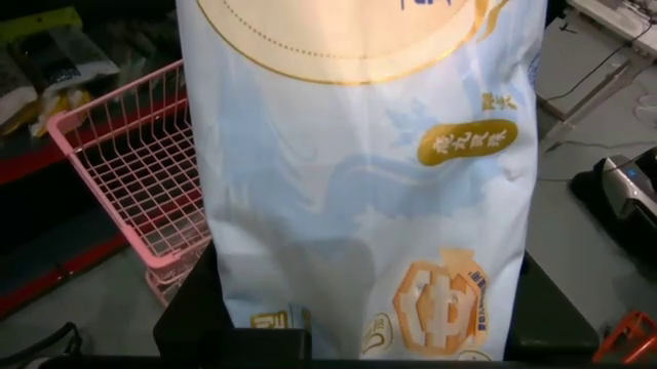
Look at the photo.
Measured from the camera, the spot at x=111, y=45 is 80.5cm away.
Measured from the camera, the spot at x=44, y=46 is 71.9cm away.
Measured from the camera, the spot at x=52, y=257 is 95.7cm away.
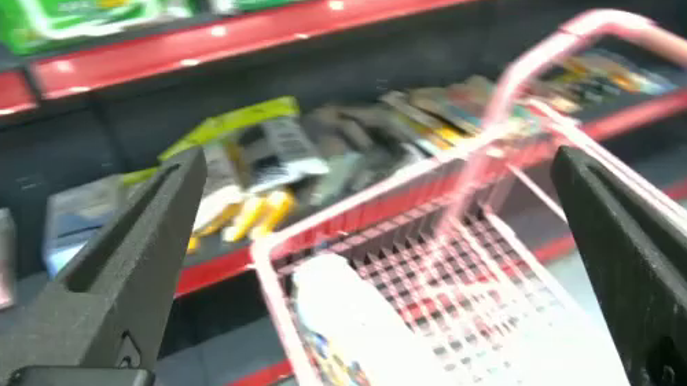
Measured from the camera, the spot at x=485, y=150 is 60.7cm away.
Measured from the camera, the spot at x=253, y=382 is 102.2cm away.
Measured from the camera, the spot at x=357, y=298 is 50.8cm away.
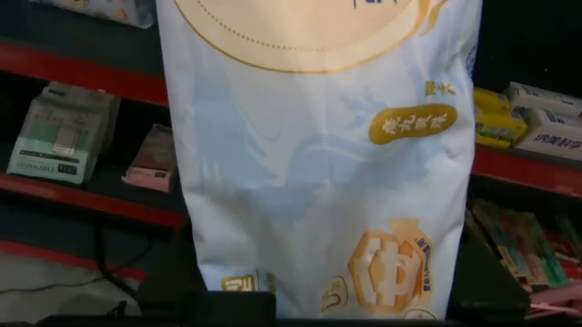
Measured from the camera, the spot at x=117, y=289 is 103.7cm away.
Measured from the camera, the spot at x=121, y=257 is 101.6cm away.
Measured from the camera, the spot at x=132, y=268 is 100.5cm away.
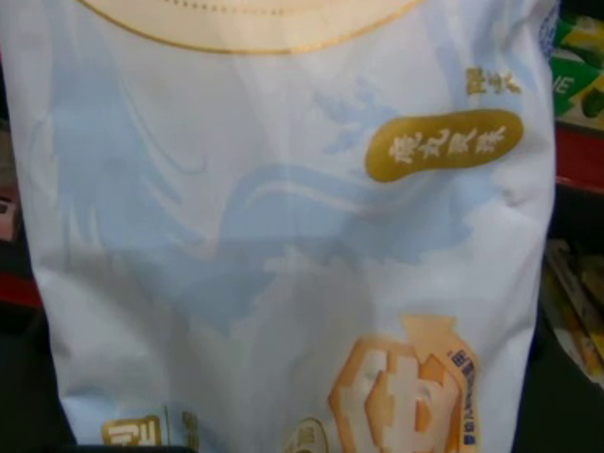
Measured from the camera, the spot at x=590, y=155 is 41.6cm away.
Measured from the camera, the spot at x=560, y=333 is 77.3cm away.
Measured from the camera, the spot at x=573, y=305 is 80.3cm away.
